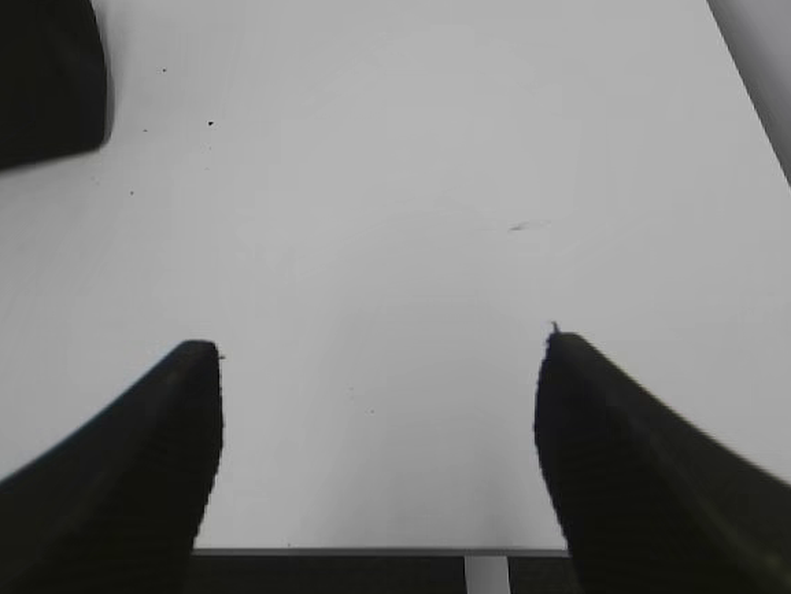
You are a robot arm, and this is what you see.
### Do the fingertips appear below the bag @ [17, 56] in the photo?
yes

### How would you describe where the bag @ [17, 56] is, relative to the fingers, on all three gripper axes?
0.20m left, 0.02m up, 0.29m forward

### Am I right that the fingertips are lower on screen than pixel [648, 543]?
no

